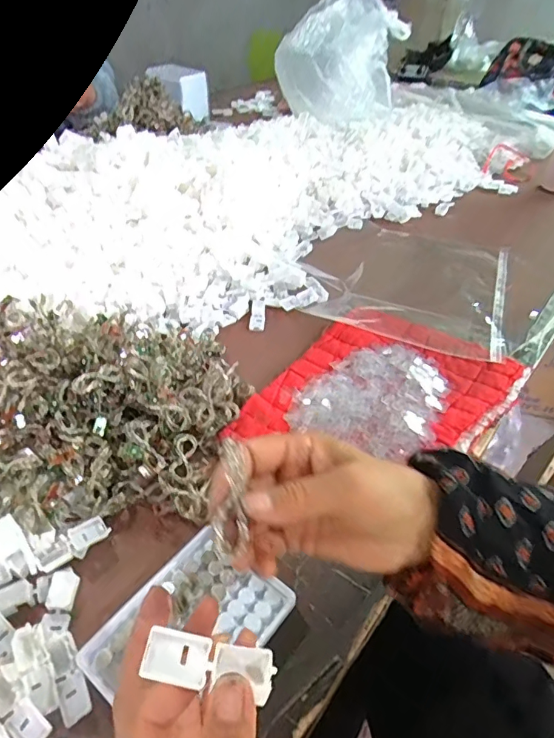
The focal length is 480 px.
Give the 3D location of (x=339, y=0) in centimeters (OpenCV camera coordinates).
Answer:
(12.7, -75.6, 97.7)

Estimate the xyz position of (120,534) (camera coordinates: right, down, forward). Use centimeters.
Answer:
(-13.4, 14.2, 41.0)

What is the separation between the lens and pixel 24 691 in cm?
30.6

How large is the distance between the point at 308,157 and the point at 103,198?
41.5cm

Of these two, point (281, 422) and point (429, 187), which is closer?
point (281, 422)

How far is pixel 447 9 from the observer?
78.96 inches

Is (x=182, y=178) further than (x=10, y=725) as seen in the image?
Yes

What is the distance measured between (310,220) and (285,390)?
402mm

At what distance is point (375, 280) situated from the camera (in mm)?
811

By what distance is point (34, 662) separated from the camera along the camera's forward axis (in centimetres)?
32.2

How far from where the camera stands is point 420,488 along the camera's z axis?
10.59 inches

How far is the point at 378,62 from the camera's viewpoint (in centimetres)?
101.6

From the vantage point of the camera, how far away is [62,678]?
12.85 inches

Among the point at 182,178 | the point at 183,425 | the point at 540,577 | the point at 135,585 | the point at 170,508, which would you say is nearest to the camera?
the point at 540,577

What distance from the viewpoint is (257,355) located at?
59.2 cm

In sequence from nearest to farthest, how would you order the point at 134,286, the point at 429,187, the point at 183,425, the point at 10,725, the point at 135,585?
the point at 10,725
the point at 135,585
the point at 183,425
the point at 134,286
the point at 429,187

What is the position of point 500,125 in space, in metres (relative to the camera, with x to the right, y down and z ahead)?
(0.574, -0.624, 1.216)

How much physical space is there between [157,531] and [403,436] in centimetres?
25.2

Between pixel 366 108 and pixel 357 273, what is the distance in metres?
0.401

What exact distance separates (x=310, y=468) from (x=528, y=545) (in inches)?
5.09

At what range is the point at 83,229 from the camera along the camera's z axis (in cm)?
62.4

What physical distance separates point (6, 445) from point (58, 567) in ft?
0.411

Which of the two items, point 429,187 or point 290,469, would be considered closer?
point 290,469
